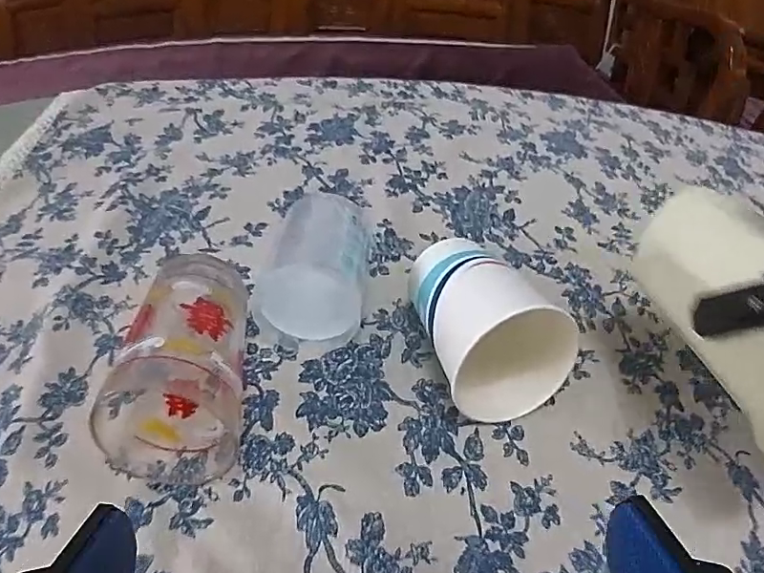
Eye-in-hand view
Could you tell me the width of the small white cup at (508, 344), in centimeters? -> about 5.9 centimeters
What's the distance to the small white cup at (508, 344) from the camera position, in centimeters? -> about 27.6 centimeters
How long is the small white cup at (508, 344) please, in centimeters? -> about 9.9 centimeters
